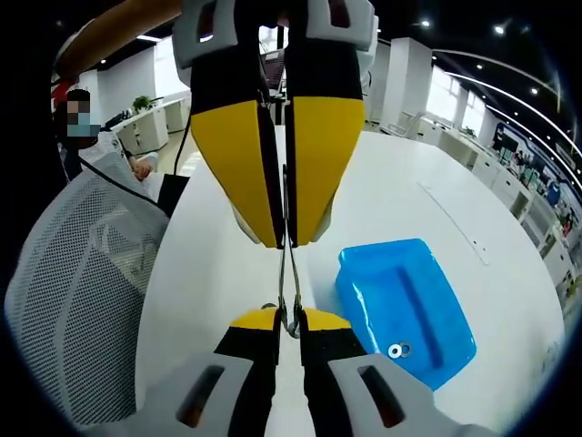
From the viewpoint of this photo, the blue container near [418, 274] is 20 centimetres away.
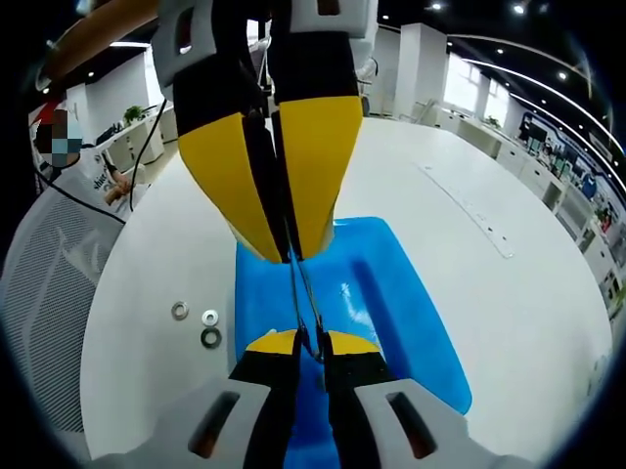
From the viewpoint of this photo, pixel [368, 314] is 16 centimetres away.
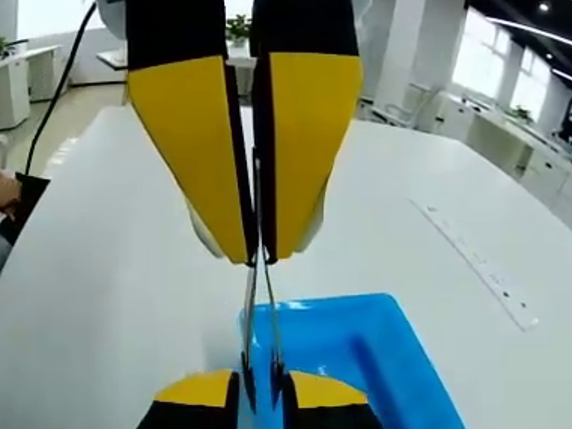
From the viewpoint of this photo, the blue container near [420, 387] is 18 centimetres away.
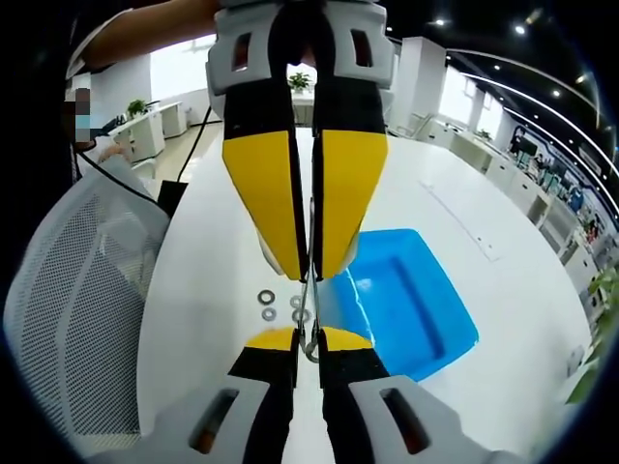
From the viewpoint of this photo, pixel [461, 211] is 41 centimetres away.
